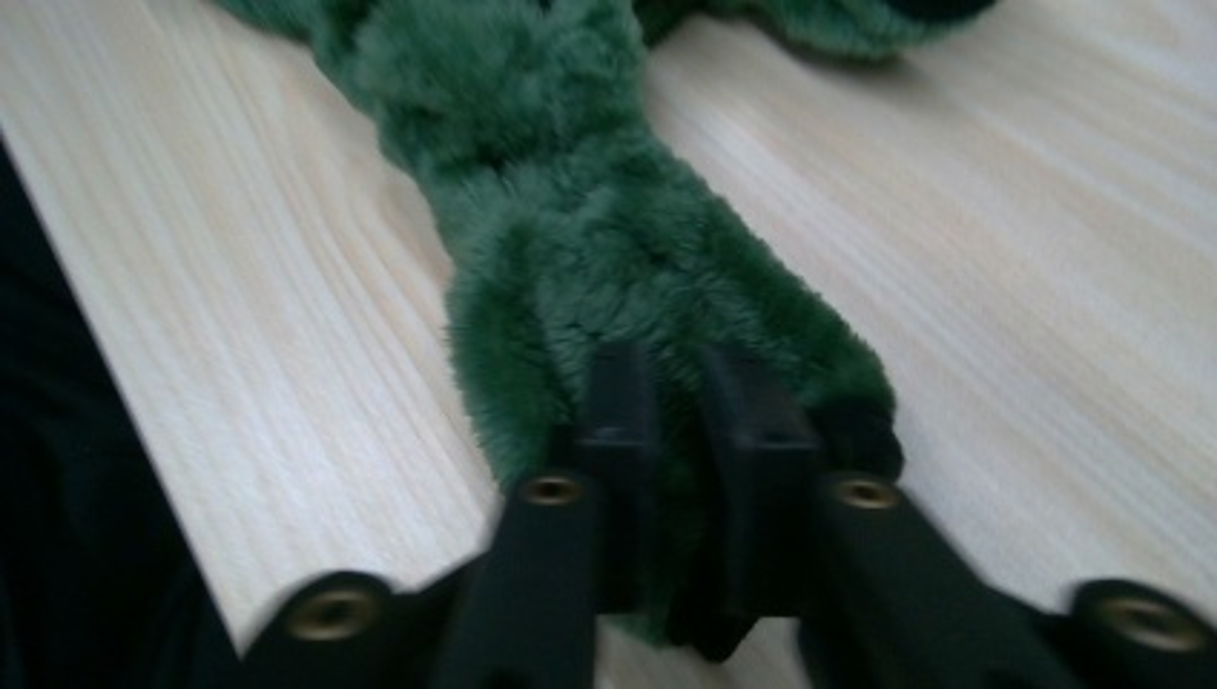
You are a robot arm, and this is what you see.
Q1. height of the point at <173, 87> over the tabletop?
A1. About 0 millimeters.

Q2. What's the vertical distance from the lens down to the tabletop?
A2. About 119 millimeters.

